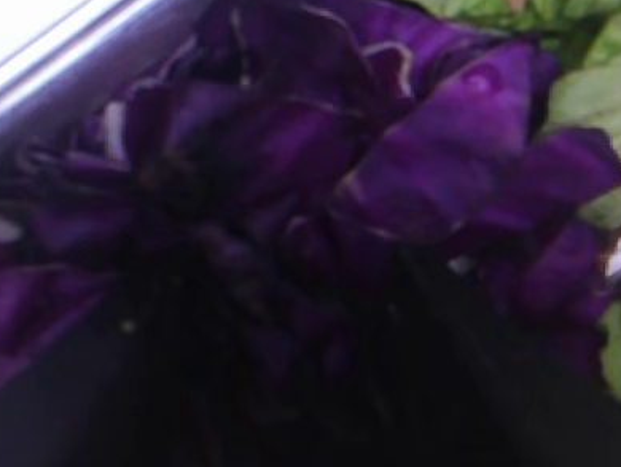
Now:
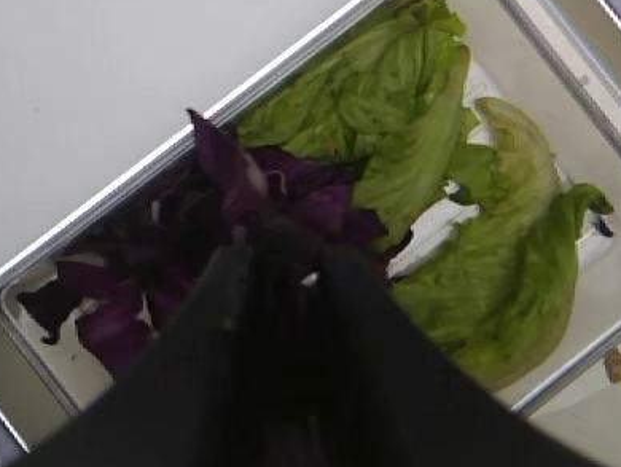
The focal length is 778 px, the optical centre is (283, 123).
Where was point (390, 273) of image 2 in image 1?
[614, 269]
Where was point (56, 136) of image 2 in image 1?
out of view
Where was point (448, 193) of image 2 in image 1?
out of view
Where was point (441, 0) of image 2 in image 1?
out of view
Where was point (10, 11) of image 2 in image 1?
out of view
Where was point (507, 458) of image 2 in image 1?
on the gripper
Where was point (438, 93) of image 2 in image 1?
out of view
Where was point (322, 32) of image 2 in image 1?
out of view
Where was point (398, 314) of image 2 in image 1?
on the gripper
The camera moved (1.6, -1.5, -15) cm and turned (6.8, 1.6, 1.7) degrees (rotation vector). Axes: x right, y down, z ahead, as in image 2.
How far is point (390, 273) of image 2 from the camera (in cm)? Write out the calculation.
In image 1: (614, 269)
Lens distortion: small
Corrected for the turn = (614, 269) rotated by (-6.8, -1.6, -1.7) degrees = (603, 355)
Disparity in x = 603 - 390 = 213 px
Pixels from centre = 603 - 283 = 320 px
Depth = (focal length · move right - pixels from centre · move ahead) / disparity = (778 · 1.6 - 320 · (-15)) / 213 = (1244.8 - (-4800)) / 213 = 6044.8 / 213 = 28.4 cm
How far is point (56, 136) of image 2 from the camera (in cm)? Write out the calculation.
In image 1: out of view, so can't triangulate
Estimated depth ≈ 29.2 cm
